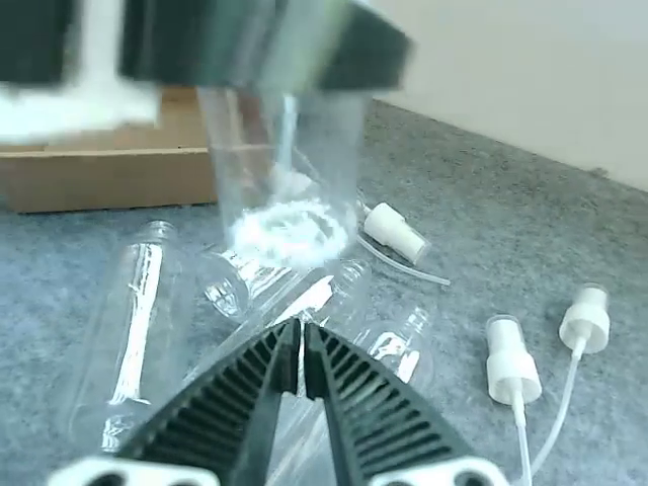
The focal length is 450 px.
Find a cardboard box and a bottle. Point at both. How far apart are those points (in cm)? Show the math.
Cardboard box: at (129, 166), depth ~ 26.3 cm
Bottle: at (132, 363), depth ~ 20.9 cm
Gap in the image plane ~ 10.2 cm
Depth gap = 26.3 - 20.9 = 5.4 cm
Distance = sqrt(gap in the image plane**2 + depth gap**2) = sqrt(10.2**2 + 5.4**2) = 11.5 cm
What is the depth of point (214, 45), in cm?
6.4
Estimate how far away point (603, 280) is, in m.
0.294
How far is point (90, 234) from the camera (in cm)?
26.6
